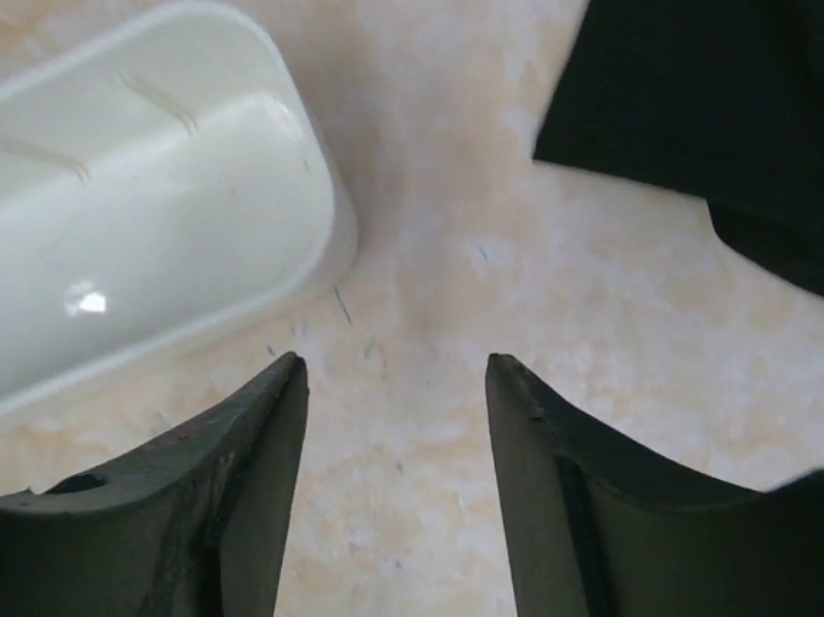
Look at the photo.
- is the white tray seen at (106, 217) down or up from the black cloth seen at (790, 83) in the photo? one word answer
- Down
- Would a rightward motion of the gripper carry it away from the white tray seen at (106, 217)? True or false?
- True
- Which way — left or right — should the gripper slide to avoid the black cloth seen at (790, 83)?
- Left
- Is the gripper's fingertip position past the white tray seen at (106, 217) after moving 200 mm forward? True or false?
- True
